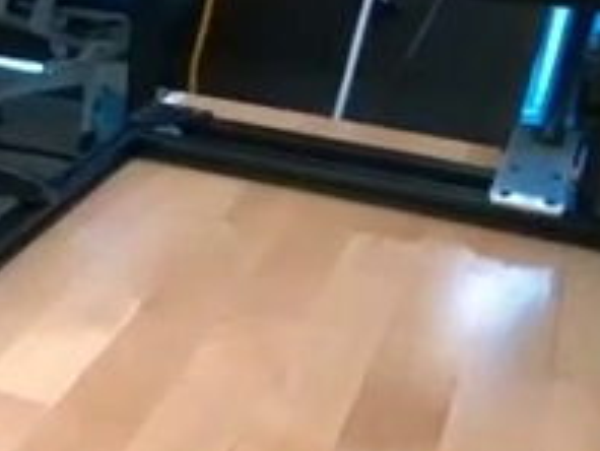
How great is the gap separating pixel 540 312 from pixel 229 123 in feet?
1.045

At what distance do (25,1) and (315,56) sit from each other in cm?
95.1

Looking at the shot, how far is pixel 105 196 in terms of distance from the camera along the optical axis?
72.9cm

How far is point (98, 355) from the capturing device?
1.772ft

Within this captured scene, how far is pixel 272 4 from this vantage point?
116.05 inches

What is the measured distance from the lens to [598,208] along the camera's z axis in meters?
0.752

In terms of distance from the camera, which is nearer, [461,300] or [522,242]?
[461,300]

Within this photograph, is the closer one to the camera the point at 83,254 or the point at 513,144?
the point at 83,254

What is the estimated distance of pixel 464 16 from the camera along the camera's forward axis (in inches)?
42.67

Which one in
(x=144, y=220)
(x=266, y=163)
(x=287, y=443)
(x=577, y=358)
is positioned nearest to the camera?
(x=287, y=443)

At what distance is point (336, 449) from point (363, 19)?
697 mm

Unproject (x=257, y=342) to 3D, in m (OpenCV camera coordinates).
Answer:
(-0.026, 0.068, 0.573)

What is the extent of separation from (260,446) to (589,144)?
1.254 feet

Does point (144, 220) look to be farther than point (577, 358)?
Yes

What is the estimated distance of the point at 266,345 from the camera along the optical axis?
571 mm

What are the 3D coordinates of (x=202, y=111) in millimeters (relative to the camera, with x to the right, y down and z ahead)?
(-87, -98, 871)

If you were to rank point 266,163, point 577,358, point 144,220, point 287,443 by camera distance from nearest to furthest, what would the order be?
point 287,443, point 577,358, point 144,220, point 266,163

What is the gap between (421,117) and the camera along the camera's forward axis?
3.682 ft

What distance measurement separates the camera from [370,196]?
0.777 meters

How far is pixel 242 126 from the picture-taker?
33.17 inches

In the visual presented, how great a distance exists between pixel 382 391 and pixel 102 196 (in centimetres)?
28.7

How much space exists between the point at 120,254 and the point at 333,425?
21.2 centimetres

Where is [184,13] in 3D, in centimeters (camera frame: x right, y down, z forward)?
(-29.8, -52.3, 252.4)
